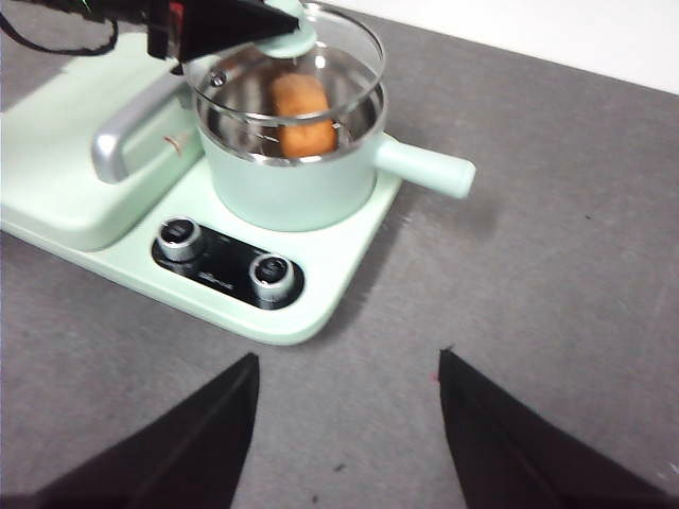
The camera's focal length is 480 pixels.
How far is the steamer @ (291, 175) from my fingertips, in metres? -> 0.254 m
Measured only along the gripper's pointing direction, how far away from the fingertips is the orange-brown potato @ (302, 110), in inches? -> 11.6 in
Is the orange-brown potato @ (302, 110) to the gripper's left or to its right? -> left
